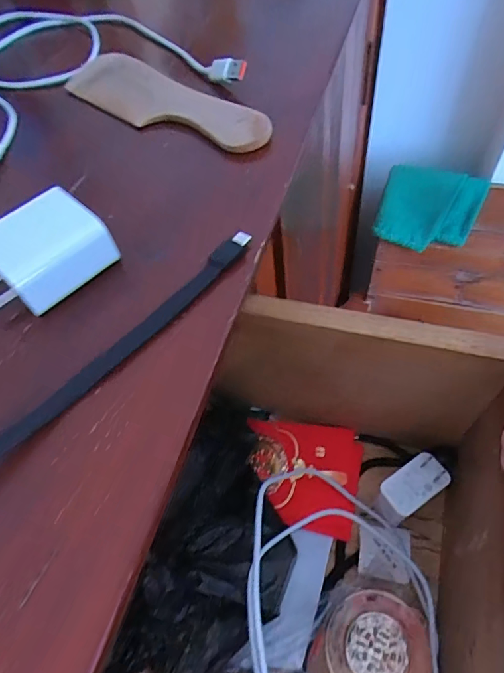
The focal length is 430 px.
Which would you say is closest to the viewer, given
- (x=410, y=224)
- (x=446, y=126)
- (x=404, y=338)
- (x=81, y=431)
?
(x=81, y=431)

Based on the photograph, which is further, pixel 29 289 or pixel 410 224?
pixel 410 224

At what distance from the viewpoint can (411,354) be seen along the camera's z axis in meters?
0.268

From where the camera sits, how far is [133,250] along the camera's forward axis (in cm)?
23.3

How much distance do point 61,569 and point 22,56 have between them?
577 mm

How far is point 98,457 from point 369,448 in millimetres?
277

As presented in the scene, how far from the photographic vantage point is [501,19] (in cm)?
80.7

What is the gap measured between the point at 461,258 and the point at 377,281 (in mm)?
168

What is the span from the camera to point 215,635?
0.289 metres

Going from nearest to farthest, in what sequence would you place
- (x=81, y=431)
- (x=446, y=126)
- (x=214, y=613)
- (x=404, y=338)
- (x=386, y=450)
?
1. (x=81, y=431)
2. (x=404, y=338)
3. (x=214, y=613)
4. (x=386, y=450)
5. (x=446, y=126)

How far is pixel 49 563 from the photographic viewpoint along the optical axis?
155mm

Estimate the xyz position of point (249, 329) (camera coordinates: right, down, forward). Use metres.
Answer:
(-0.002, -0.005, 0.304)

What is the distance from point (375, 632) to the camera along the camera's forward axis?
26.7cm

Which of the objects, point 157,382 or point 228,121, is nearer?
point 157,382

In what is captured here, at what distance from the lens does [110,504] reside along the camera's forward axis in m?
0.168

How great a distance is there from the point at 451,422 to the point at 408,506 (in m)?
0.072

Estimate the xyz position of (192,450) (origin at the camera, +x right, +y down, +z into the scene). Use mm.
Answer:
(-48, 93, 350)

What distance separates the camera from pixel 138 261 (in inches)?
9.19

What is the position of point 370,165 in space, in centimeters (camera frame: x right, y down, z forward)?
(22.8, -32.8, 83.3)

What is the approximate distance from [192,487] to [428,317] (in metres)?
0.764

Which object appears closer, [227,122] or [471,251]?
[227,122]

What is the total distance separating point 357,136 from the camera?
2.420ft

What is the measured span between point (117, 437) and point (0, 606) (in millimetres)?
67
